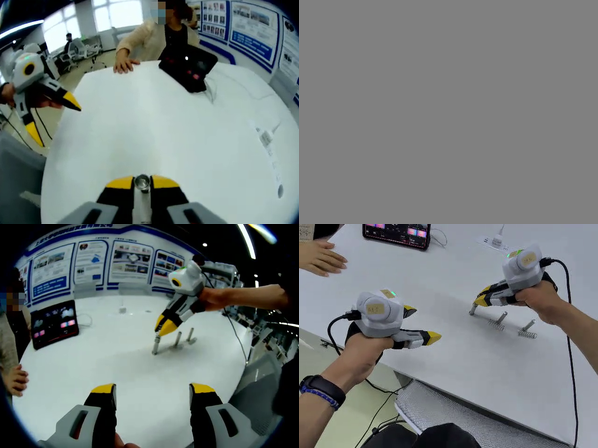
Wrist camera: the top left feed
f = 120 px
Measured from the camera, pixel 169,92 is 34.0 cm away.
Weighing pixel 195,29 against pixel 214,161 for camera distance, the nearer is pixel 214,161.
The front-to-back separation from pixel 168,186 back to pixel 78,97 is 27.6 cm.
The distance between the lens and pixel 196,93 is 33.5 cm.
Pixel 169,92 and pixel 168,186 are 29.2 cm apart.
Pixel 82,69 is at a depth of 268.5 cm.
